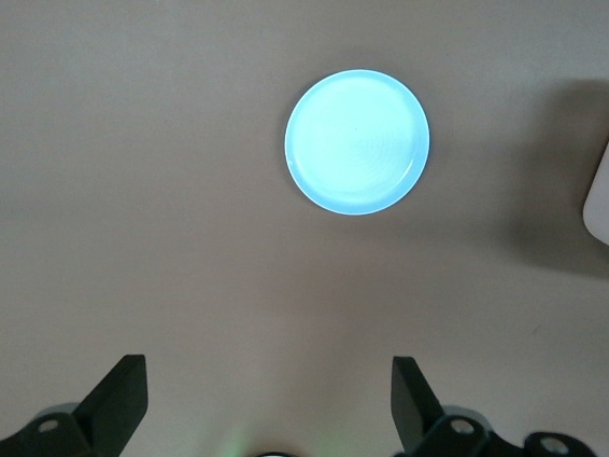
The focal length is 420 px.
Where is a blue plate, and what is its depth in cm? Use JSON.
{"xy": [357, 141], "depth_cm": 54.8}
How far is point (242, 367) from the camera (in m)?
0.661
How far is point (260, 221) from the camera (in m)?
0.591
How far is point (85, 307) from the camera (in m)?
0.645
